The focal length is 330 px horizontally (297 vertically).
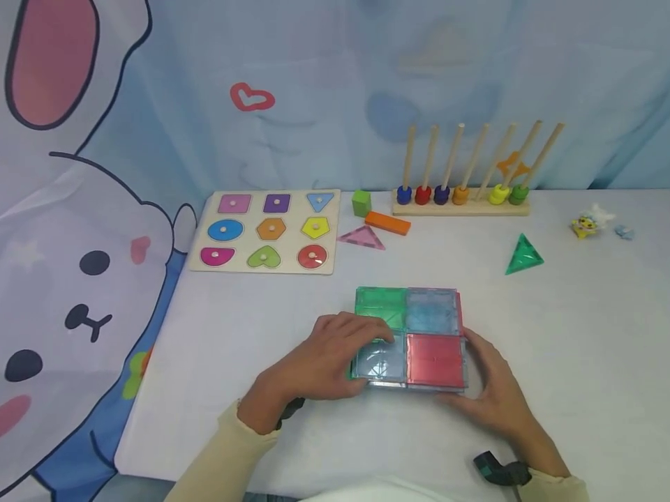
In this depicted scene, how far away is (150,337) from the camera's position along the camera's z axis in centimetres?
60.6

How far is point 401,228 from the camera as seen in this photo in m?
0.665

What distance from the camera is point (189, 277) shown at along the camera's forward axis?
2.234ft

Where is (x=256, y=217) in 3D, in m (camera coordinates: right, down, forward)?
(-0.171, -0.081, 0.730)

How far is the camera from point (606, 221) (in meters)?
0.560

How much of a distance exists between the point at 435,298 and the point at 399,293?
0.054 metres

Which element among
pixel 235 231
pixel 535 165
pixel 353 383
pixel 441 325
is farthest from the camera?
pixel 235 231

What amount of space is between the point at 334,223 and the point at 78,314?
447 millimetres

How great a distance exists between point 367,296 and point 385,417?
19.9 centimetres

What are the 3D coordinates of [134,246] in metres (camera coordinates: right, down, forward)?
(-0.320, -0.007, 0.541)

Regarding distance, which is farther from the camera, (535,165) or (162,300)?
(162,300)

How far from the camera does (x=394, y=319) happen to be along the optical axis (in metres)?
0.504

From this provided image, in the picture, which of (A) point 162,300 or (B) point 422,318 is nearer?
(B) point 422,318

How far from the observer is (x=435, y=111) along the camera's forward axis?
1.697ft

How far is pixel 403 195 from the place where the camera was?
26.18 inches

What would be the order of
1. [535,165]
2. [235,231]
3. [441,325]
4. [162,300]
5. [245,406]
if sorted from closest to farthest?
1. [245,406]
2. [441,325]
3. [535,165]
4. [162,300]
5. [235,231]

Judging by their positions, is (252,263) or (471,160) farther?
(252,263)

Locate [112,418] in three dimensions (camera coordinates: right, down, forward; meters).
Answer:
(-0.351, 0.294, 0.537)

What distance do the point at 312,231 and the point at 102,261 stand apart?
14.05 inches

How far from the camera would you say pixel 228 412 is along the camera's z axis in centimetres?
40.3

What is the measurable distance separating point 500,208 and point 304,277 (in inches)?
16.17

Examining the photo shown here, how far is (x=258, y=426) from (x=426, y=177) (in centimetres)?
50.9

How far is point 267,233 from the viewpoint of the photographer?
706 millimetres
